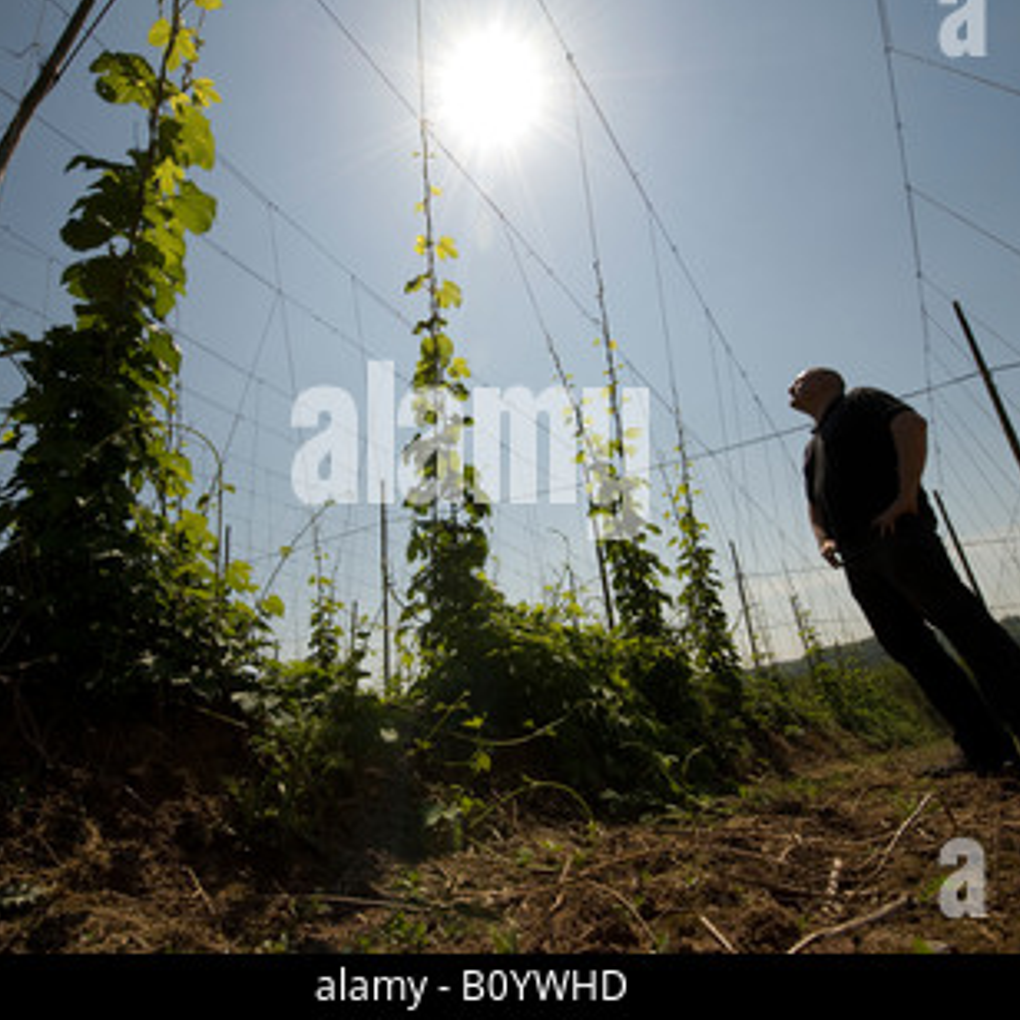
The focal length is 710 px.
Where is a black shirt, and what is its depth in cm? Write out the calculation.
Position in the image: (856, 465)
Edges: (849, 548), (862, 389)
Size in the image = √((862 - 849)² + (548 - 389)²) = 160 px
True size ≈ 63.3 cm
Depth = focal length · true size / size in the image = 710 · 63.3 / 160 = 280.9 cm
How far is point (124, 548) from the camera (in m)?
2.278
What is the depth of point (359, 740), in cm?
248.9
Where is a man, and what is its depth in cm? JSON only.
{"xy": [918, 577], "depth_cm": 256.9}
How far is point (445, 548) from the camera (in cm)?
336.9
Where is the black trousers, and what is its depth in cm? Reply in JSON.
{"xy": [975, 634], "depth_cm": 249.5}
